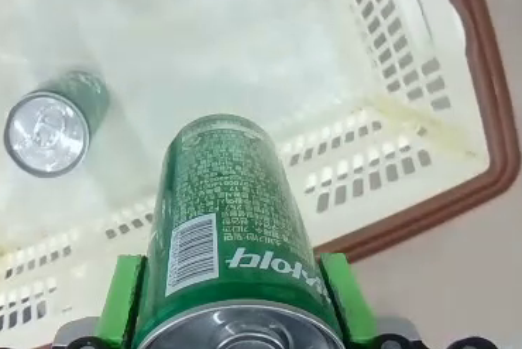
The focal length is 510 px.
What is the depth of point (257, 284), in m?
0.105
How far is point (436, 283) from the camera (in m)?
0.469
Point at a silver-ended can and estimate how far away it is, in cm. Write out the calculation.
Pixel: (50, 127)
Opposite edges: (18, 102), (90, 138)
Span in the image = √((90 - 18)² + (138 - 102)²) = 80 px
True span ≈ 4.7 cm
Depth = focal length × true span / span in the image = 510 × 4.7 / 80 = 30.0 cm
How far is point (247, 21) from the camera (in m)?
0.406
